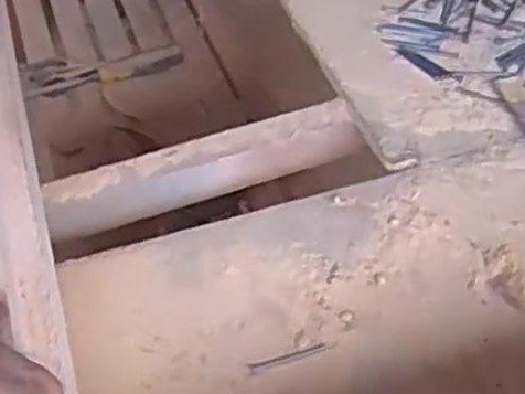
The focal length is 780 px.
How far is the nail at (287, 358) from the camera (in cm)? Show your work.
Endpoints: (247, 370), (329, 346)
Physical size ≈ 5.2 cm
Size in the image = sqrt((329 - 247)^2 + (370 - 346)^2) = 85 px
Depth = focal length * physical size / size in the image = 780 * 5.2 / 85 = 47.7 cm
